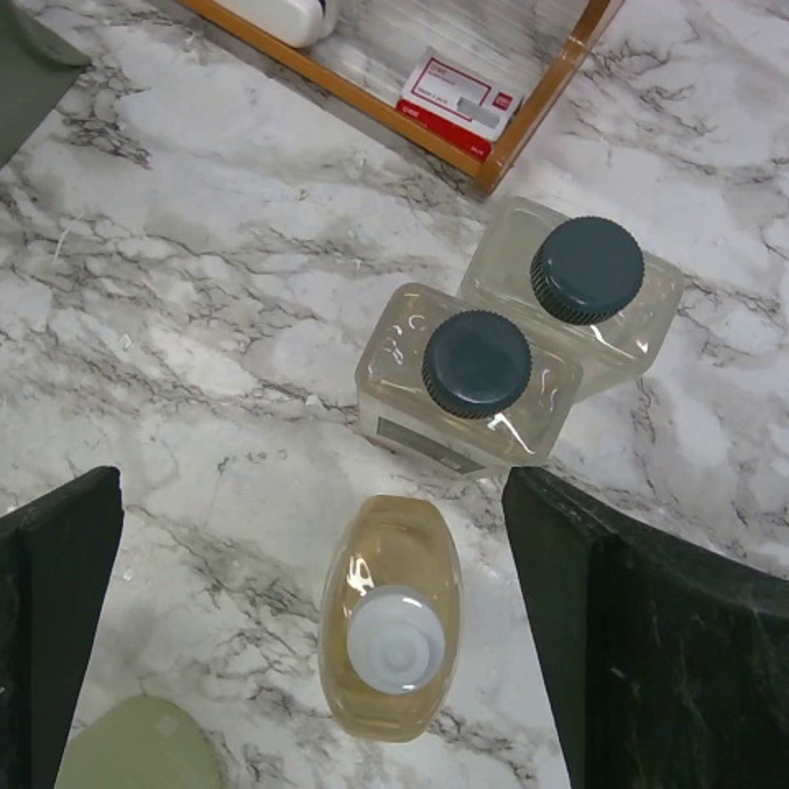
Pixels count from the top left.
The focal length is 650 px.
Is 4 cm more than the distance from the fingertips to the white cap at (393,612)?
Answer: No.
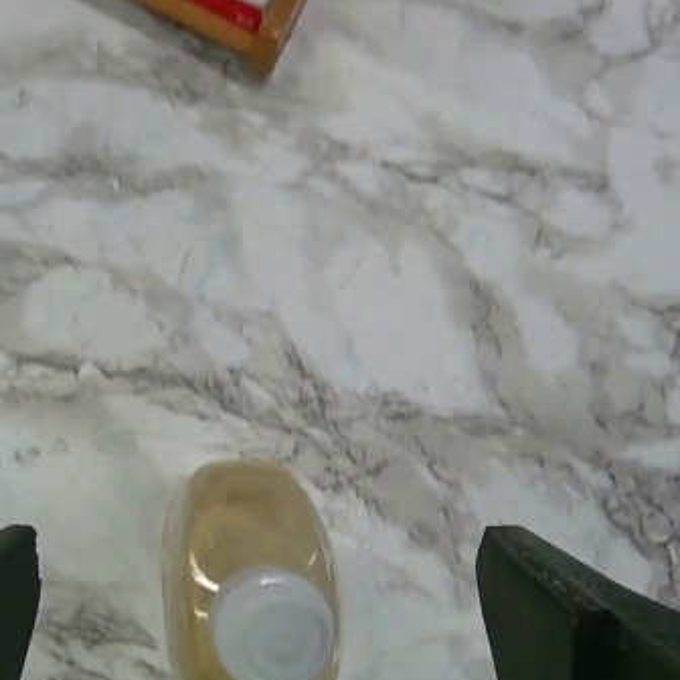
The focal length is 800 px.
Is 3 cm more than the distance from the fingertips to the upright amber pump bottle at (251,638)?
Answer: No.
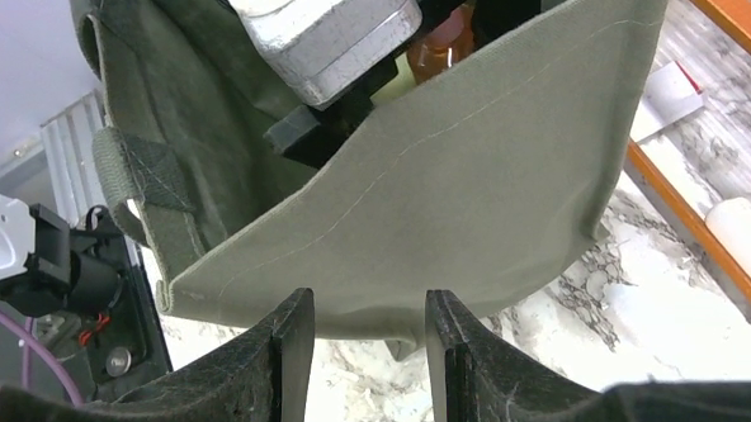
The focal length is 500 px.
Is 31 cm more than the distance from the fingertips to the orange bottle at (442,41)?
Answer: Yes.
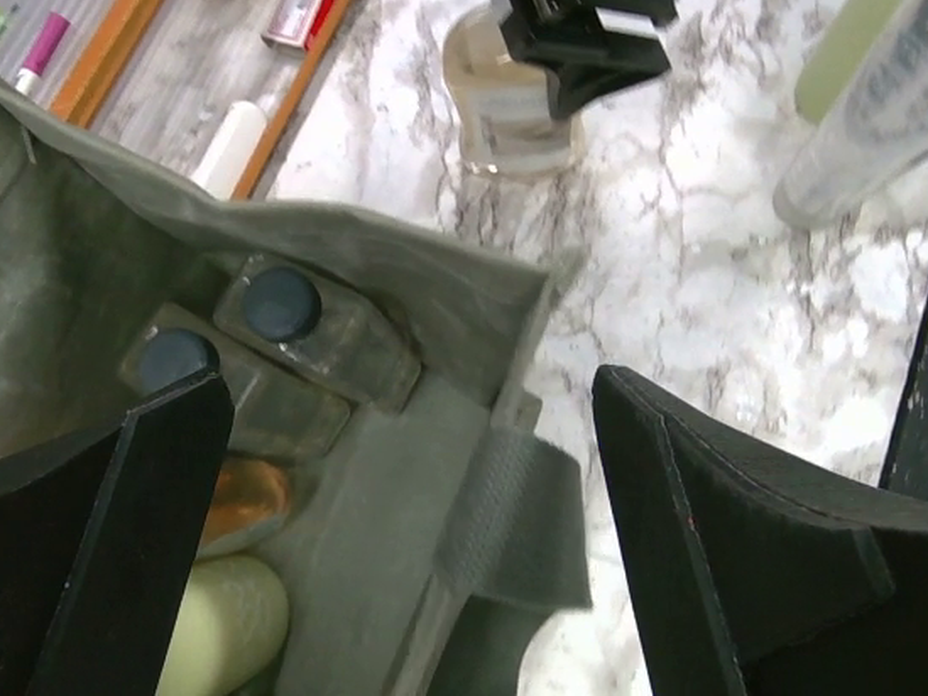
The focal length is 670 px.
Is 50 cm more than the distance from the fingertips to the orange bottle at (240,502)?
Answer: Yes.
